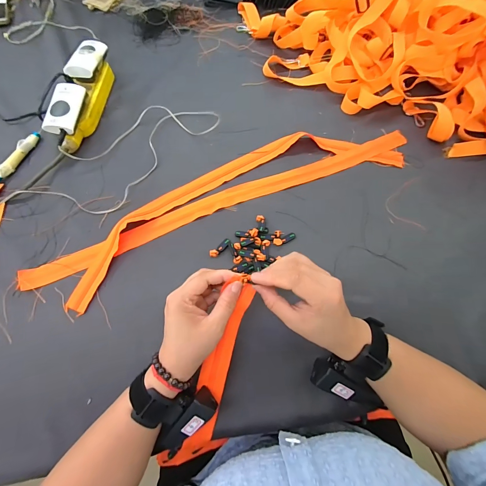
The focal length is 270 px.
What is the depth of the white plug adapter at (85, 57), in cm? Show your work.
Edges: (97, 40), (74, 78)
Real size ≈ 8.6 cm
Size in the image = √((97 − 74)² + (78 − 40)²) = 44 px
Depth = focal length × real size / size in the image = 270 × 8.6 / 44 = 52.8 cm
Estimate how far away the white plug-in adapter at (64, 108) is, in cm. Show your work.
Edges: (72, 82), (55, 134)
Real size ≈ 9.6 cm
Size in the image = √((72 − 55)² + (134 − 82)²) = 55 px
Depth = focal length × real size / size in the image = 270 × 9.6 / 55 = 47.1 cm
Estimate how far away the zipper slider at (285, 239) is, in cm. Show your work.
Edges: (272, 242), (295, 236)
Real size ≈ 3.9 cm
Size in the image = √((295 − 272)² + (242 − 236)²) = 24 px
Depth = focal length × real size / size in the image = 270 × 3.9 / 24 = 43.9 cm
